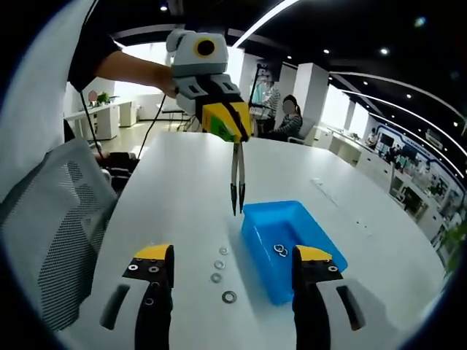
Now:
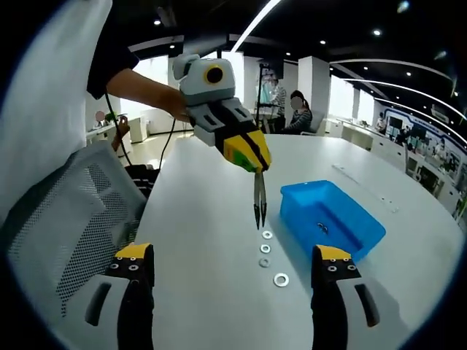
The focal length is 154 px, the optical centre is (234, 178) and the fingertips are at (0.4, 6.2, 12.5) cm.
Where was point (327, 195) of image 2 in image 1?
[294, 216]
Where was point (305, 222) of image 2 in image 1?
[264, 242]
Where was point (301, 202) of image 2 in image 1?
[264, 222]
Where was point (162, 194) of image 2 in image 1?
[136, 188]
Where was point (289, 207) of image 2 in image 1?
[249, 227]
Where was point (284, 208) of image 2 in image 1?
[245, 226]
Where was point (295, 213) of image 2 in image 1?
[255, 233]
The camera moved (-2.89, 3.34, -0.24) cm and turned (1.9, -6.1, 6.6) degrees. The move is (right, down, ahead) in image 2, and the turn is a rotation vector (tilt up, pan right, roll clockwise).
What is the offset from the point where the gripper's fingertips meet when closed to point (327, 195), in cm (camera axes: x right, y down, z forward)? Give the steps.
Same point in image 1: (294, 216)
Lens distortion: large, but it has little effect on this depth
Corrected for the turn = (294, 216) rotated by (-1.9, 6.1, -6.6) degrees = (319, 215)
Parallax in y = 215 - 195 = 20 px
Pixels from centre = 215 - 178 = 37 px
Depth = (focal length · move down - pixels from centre · move ahead) / parallax = (154 · 3.34 - 37 · (-0.24)) / 20 = (514.36 - (-8.88)) / 20 = 523.24 / 20 = 26.2 cm
Right of the camera ≈ 18.3 cm
Down from the camera ≈ 3.5 cm
From the fingertips = (right, down, depth) - fingertips = (18.3, 3.5, 26.2) - (0.4, 6.2, 12.5) = (17.9, -2.7, 13.7) cm
Between the fingers? no
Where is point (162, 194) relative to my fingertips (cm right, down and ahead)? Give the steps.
Same point in image 1: (136, 188)
Lens distortion: too large to triangulate
Estimated depth ≈ 31.0 cm
Right of the camera ≈ -15.7 cm
Down from the camera ≈ 3.6 cm
From the fingertips = (right, down, depth) - fingertips = (-15.7, 3.6, 31.0) - (0.4, 6.2, 12.5) = (-16.1, -2.6, 18.5) cm
Between the fingers? no
